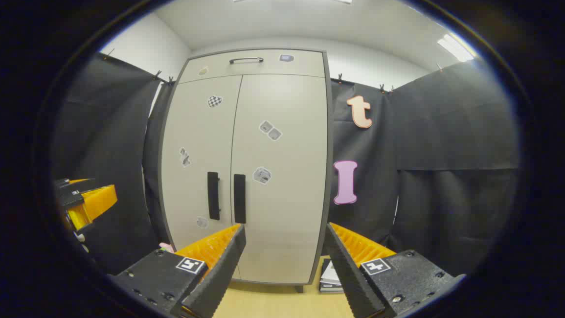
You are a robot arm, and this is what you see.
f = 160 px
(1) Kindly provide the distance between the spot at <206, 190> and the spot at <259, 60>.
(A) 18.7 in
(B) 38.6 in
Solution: A
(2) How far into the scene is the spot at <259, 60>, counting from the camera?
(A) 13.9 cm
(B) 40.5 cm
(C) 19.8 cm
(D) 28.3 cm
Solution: B
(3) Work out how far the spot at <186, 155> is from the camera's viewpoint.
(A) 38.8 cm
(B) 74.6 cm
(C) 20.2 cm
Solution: A
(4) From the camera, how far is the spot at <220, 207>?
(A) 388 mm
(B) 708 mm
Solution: A
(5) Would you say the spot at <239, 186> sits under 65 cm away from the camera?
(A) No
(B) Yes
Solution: B
